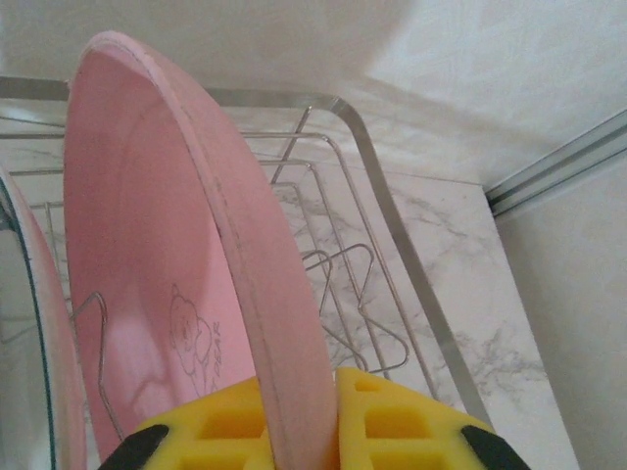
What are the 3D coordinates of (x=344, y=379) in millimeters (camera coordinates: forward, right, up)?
(83, 7, -31)

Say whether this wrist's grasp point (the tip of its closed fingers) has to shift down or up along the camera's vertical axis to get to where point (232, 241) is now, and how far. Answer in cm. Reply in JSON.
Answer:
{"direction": "up", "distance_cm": 3.6}

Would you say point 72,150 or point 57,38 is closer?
point 72,150

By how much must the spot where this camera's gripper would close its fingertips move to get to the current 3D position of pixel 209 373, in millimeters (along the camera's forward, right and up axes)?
(49, -39, -14)

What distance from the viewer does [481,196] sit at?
491 mm

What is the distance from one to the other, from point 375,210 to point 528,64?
0.585 ft

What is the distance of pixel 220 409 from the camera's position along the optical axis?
6.8 cm

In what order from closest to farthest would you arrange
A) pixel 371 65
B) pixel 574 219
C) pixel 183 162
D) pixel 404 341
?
pixel 183 162
pixel 371 65
pixel 404 341
pixel 574 219

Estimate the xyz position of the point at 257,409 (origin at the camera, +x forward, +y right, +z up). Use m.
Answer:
(0.069, -0.010, -0.031)

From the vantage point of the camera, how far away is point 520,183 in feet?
1.588

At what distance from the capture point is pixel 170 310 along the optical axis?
160 mm

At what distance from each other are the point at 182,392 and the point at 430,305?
0.149m

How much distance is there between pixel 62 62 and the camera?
23.2 centimetres

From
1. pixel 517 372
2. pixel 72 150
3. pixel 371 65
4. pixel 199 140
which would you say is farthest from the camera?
pixel 517 372

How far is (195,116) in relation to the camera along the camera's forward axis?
66mm

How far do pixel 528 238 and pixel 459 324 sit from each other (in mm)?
196

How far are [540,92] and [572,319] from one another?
0.275 metres

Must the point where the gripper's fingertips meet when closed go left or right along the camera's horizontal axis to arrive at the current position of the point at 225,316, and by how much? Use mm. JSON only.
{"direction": "left", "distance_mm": 30}

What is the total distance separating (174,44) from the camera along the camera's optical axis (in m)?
0.234

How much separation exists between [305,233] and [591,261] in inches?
13.34

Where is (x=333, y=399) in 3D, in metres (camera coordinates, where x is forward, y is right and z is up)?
(0.066, 0.004, -0.028)

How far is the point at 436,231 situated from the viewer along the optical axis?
0.425 metres

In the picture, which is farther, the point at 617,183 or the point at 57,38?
the point at 617,183

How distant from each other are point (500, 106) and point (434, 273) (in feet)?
0.559

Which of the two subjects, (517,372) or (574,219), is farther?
(574,219)

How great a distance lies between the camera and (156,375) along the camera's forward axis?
0.173 metres

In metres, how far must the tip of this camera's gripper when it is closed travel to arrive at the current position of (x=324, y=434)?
0.034
